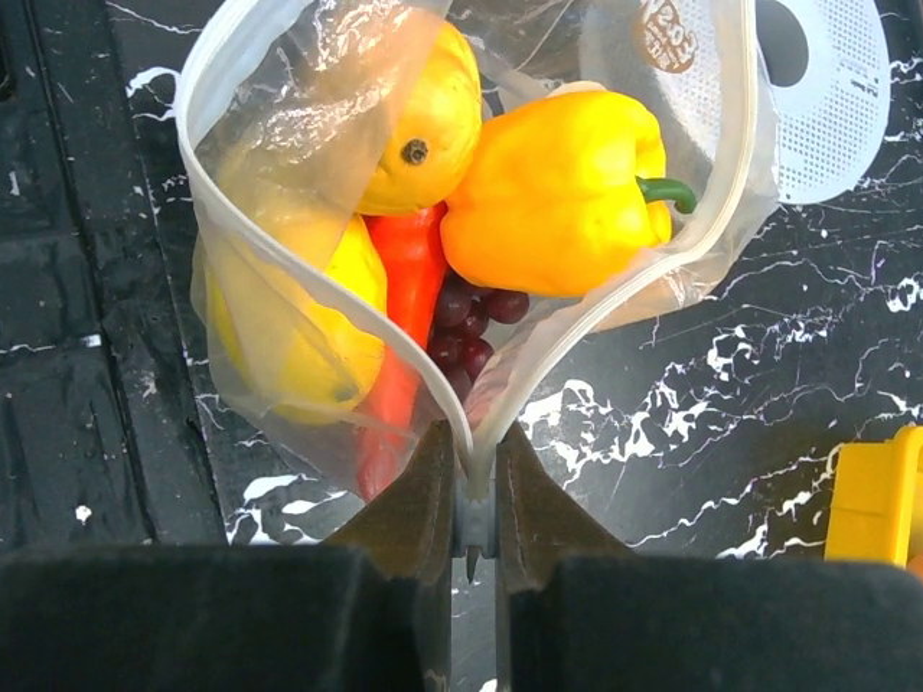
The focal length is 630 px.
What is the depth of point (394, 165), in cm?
17.1
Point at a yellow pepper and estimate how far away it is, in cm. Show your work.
Pixel: (558, 209)
Opposite edges: (445, 251), (662, 147)
Apparent span = sqrt((662 - 445)^2 + (251 - 147)^2) = 241 px
Real span: about 7.8 cm
Depth = focal length * real span / apparent span = 630 * 7.8 / 241 = 20.4 cm
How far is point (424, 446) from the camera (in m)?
0.124
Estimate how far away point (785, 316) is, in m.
0.448
